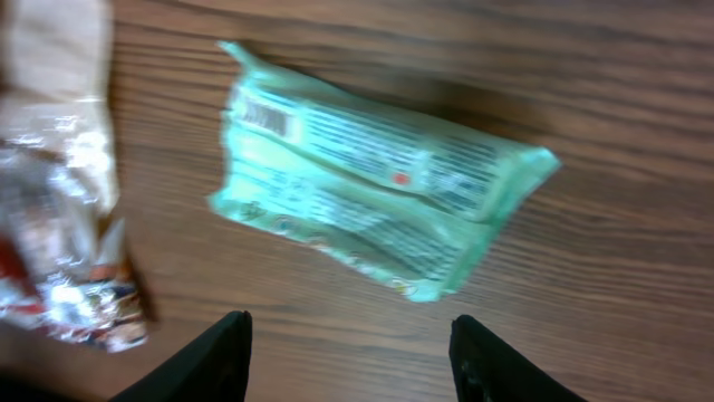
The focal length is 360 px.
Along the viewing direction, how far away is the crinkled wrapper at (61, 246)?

0.208 meters.

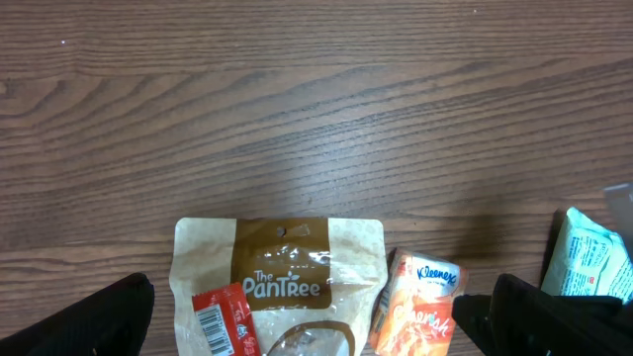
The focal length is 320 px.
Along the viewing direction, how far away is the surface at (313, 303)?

0.215 meters.

